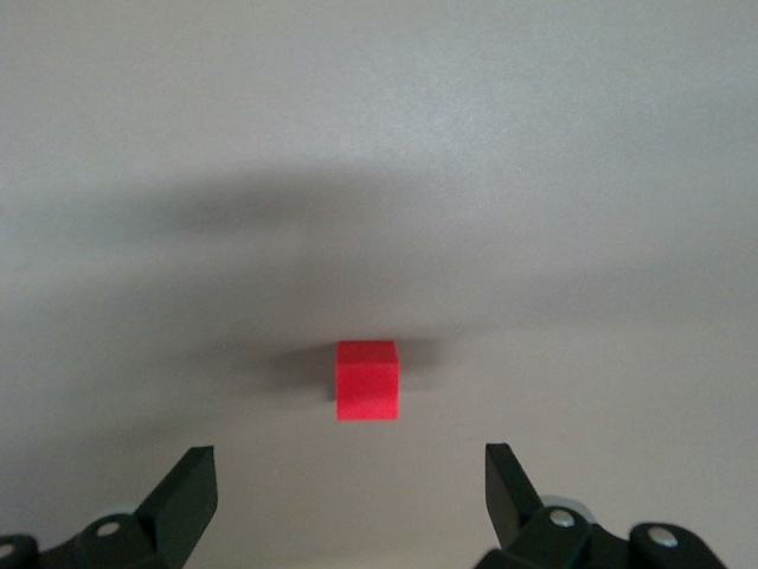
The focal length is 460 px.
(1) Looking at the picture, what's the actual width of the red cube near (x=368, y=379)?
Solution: approximately 1.4 in
